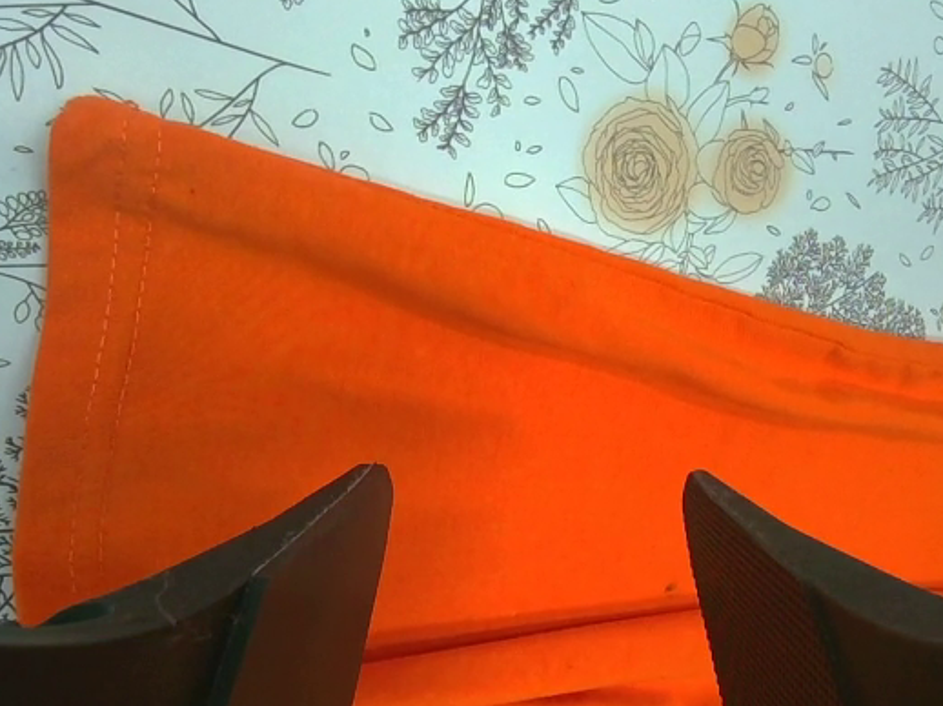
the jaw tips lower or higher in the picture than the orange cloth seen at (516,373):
Lower
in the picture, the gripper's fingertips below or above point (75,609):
Above
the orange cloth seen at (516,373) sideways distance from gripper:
Left 5 millimetres
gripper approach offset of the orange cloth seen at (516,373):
54 millimetres
